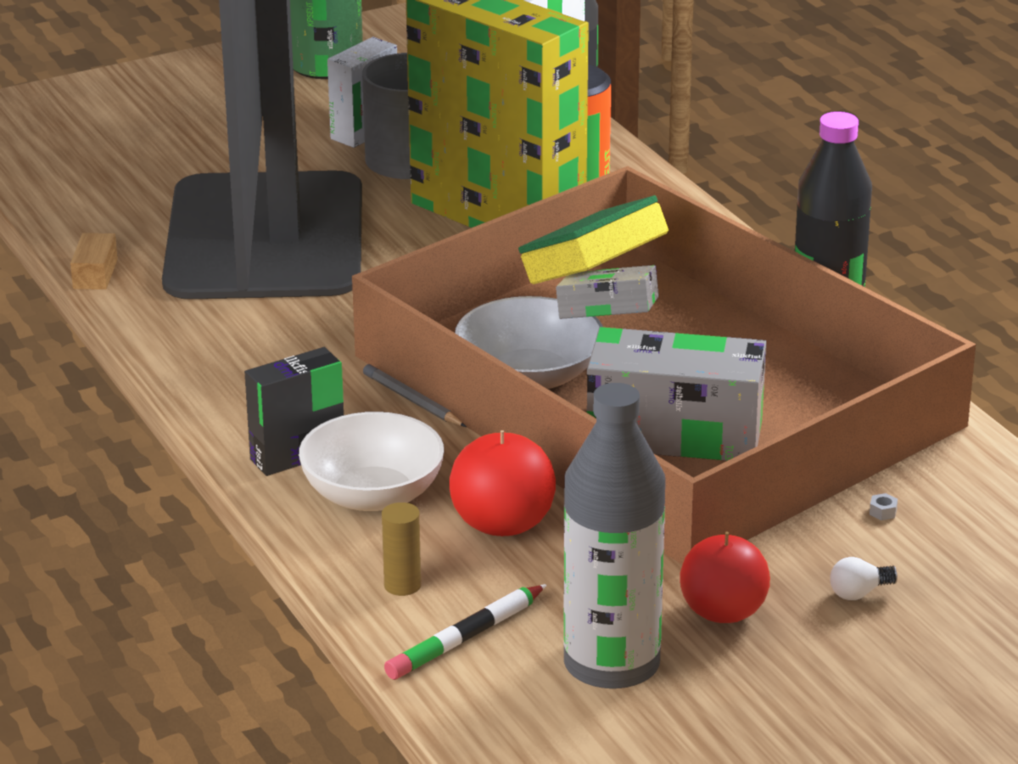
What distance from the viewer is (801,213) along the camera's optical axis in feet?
7.452

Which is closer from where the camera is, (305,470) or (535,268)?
(305,470)

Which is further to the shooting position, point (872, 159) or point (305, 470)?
point (872, 159)

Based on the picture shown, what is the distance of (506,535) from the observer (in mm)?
2056

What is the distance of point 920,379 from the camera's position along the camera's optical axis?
6.985ft

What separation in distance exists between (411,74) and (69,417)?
1.110m

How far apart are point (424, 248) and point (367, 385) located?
0.420ft

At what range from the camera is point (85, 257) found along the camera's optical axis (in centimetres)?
238.9

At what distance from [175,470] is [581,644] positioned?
1481 mm

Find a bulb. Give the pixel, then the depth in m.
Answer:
[859, 577], 1.982 m

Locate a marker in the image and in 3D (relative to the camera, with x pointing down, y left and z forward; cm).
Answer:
(461, 631), at (17.4, 3.3, 195.0)

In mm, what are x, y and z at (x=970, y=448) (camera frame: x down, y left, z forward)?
(52, -358, 2171)

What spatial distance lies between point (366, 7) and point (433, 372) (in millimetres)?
1947

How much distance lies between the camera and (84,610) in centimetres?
307.5

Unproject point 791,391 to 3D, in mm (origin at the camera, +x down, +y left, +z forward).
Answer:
(8, -226, 2239)

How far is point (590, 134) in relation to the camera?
8.079 feet

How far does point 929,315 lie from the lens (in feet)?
11.880

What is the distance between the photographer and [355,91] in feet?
8.507

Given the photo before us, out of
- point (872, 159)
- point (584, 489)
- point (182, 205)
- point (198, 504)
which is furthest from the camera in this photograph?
point (872, 159)
